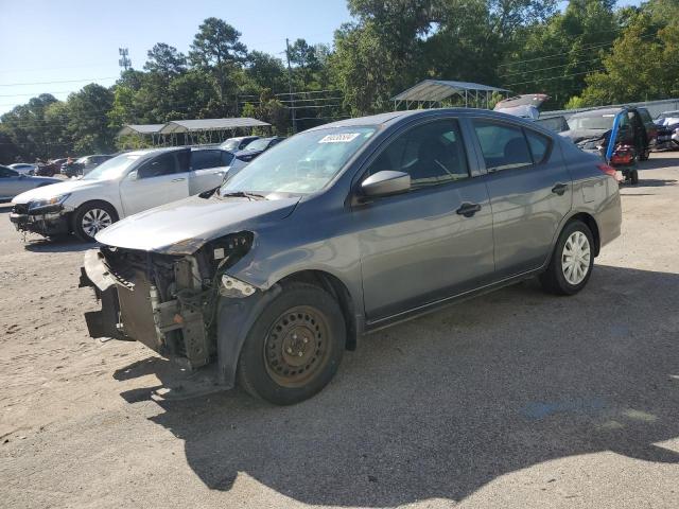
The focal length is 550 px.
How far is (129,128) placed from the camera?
5528cm

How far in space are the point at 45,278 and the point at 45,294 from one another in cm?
101

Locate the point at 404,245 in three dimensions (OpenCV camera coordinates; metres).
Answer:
(0.46, -0.06, 3.85)

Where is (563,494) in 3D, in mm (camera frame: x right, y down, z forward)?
(1038, 1111, 2527)

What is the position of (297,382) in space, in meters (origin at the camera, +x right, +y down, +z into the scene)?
(-0.27, 0.81, 3.48)

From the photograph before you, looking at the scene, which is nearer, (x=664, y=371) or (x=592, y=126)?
(x=664, y=371)

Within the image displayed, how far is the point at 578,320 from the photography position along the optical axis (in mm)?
4664

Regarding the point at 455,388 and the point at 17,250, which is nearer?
the point at 455,388

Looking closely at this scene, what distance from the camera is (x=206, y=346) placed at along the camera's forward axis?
10.8ft

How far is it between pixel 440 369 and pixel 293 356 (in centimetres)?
114

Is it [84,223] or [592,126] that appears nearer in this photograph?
[84,223]

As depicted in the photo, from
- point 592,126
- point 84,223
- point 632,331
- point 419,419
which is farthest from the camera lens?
point 592,126

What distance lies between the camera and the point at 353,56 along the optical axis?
2153 inches

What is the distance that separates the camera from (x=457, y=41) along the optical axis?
2192 inches

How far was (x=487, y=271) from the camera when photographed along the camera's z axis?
4434 mm

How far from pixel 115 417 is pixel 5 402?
1.00 m

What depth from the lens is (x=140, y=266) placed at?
11.7 ft

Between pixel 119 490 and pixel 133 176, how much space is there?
8.69 meters

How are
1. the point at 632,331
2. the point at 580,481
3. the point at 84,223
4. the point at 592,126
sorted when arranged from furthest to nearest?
the point at 592,126 → the point at 84,223 → the point at 632,331 → the point at 580,481

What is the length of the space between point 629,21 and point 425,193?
205 feet

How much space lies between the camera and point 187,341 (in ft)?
10.5

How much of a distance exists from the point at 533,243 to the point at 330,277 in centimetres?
209

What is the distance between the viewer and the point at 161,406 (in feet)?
12.1
